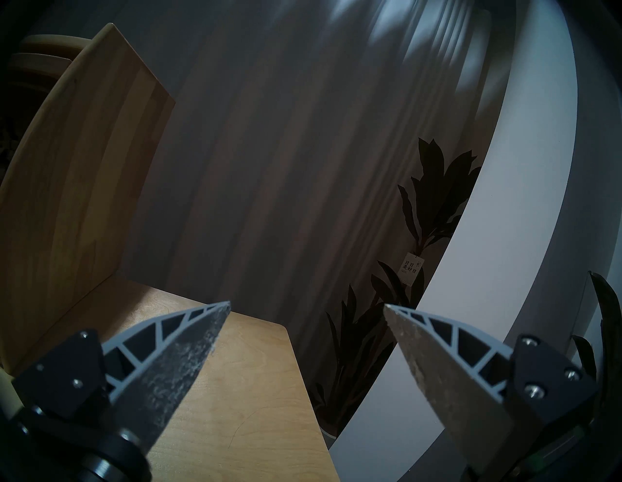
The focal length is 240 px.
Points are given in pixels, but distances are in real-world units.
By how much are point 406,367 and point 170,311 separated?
52.1 cm

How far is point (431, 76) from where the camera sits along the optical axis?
114.9cm

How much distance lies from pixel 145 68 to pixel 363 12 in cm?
126.9

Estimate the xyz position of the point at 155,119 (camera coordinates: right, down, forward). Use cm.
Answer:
(-28.4, -22.2, 39.9)

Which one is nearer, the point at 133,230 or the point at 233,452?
the point at 233,452

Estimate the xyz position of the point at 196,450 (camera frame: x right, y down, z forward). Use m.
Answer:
(-0.126, 0.240, 0.221)

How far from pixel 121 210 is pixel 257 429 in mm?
436

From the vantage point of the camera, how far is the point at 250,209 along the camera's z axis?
3.446 feet

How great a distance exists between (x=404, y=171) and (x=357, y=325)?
81.4 centimetres

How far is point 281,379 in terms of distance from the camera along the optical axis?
1.332 feet

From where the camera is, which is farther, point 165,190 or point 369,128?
point 369,128

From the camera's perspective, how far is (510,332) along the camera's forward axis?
33.9 centimetres

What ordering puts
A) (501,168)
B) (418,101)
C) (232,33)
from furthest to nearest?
(418,101) > (232,33) > (501,168)

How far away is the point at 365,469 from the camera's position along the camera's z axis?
45.6 cm

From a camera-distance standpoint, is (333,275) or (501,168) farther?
(333,275)

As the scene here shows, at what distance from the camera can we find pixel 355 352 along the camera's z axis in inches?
41.27

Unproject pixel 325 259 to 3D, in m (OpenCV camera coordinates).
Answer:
(0.091, 0.100, 1.170)

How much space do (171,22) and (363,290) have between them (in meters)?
1.578

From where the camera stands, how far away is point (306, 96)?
1.012m

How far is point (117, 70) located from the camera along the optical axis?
223 mm

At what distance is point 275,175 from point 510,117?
0.850 metres

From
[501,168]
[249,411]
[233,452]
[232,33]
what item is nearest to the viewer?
[233,452]

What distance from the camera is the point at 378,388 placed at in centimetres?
54.6
